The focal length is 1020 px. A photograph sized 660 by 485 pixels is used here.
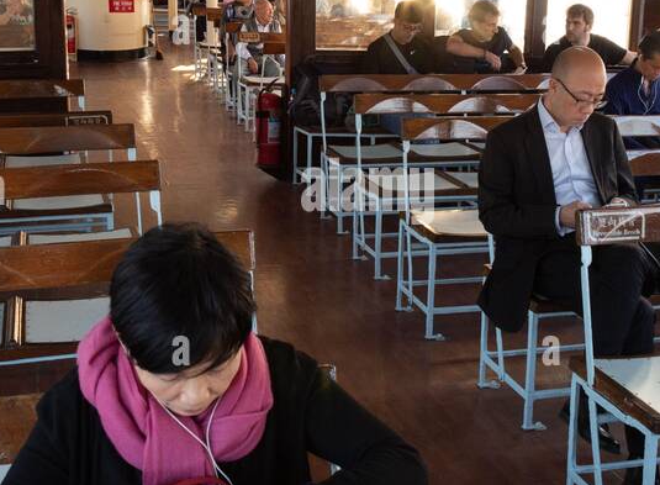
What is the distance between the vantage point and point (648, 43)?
6085 mm

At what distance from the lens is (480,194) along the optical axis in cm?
402

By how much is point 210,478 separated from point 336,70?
7.35 meters

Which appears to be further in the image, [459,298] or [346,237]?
[346,237]

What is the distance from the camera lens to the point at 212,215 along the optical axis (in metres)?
7.49

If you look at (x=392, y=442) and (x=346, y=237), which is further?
(x=346, y=237)

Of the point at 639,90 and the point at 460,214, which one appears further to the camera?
the point at 639,90

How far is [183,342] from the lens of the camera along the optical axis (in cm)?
151

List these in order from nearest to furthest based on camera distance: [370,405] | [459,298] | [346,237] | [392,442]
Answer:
1. [392,442]
2. [370,405]
3. [459,298]
4. [346,237]

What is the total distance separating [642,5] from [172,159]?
4.53 metres

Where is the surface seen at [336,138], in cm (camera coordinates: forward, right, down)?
(812, 6, -82)

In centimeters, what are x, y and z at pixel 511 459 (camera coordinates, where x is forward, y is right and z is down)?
(384, 69, 82)

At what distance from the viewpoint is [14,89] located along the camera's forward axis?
24.0ft

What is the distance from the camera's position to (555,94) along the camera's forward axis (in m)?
3.89

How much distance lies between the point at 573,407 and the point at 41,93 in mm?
5104

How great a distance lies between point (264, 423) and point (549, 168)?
8.10ft

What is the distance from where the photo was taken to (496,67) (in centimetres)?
825

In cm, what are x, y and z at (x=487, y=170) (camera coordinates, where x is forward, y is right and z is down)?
(396, 62, -28)

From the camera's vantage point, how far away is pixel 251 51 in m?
11.3

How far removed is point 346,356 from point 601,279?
1.55 metres

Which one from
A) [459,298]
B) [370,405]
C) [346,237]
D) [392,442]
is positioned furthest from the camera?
[346,237]

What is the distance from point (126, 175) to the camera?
13.7 ft

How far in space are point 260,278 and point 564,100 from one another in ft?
8.70
